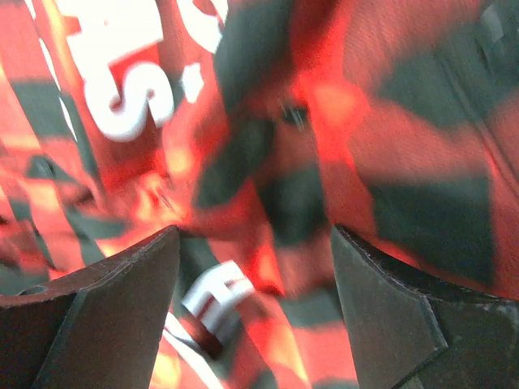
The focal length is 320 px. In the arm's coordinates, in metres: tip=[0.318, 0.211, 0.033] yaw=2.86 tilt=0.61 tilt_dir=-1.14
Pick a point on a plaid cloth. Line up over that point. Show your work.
Plaid cloth: pixel (314, 76)
Where the gripper would land: (258, 227)
Gap right in the picture ≈ 0.024 m
Gap up in the picture ≈ 0.068 m
Picture right, in the arm's axes = (cos(yaw), sin(yaw)) = (cos(2.86), sin(2.86)) = (-0.961, 0.278)
Picture up, in the arm's axes = (-sin(yaw), cos(yaw)) = (-0.278, -0.961)
Move = gap right * picture right + gap up * picture up = 0.024 * (-0.961, 0.278) + 0.068 * (-0.278, -0.961) = (-0.042, -0.059) m
Goal = tip + move = (0.318, 0.211) + (-0.042, -0.059) = (0.276, 0.152) m
Distance to move = sqrt((-0.042)^2 + (-0.059)^2) = 0.072 m
Lined up before moving (within 0.02 m)? 0.072 >= 0.02, so no
